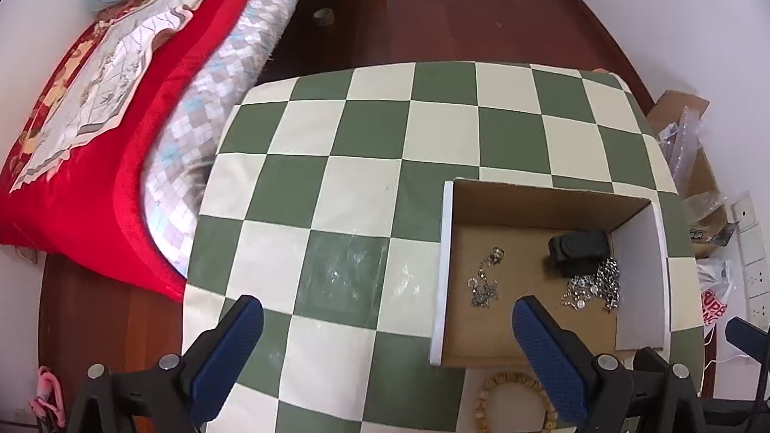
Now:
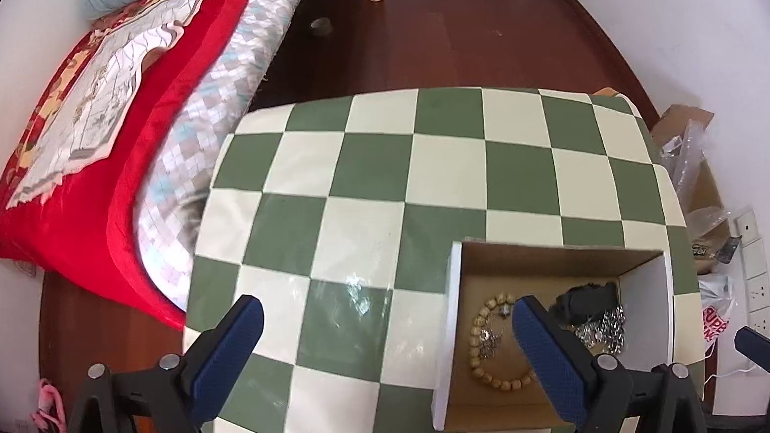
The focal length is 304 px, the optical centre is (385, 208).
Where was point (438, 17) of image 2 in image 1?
[439, 8]
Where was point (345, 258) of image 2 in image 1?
[344, 210]
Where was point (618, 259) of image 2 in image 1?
[608, 210]
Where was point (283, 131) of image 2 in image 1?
[287, 100]
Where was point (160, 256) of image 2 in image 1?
[165, 217]
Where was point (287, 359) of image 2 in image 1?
[285, 309]
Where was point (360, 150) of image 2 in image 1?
[361, 114]
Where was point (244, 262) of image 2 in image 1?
[247, 218]
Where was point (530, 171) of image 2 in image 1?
[521, 134]
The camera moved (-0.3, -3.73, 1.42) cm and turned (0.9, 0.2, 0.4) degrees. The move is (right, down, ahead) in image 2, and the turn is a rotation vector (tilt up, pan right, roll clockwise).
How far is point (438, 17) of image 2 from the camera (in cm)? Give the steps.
In image 1: (439, 8)
Lens distortion: too large to triangulate
Estimated depth: about 111.3 cm
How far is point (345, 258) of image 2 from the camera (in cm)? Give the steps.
In image 1: (344, 210)
Lens distortion: small
With the camera's turn undone = (344, 210) rotated by (-0.9, -0.2, -0.4) degrees = (343, 215)
Shift in y = 215 - 258 = -43 px
Pixels from centre = 215 - 208 = 7 px
Depth = (focal length * move down - pixels from centre * move ahead) / shift = (304 * (-3.73) - 7 * 1.42) / (-43) = (-1133.92 - 9.94) / (-43) = -1143.86 / (-43) = 26.6 cm
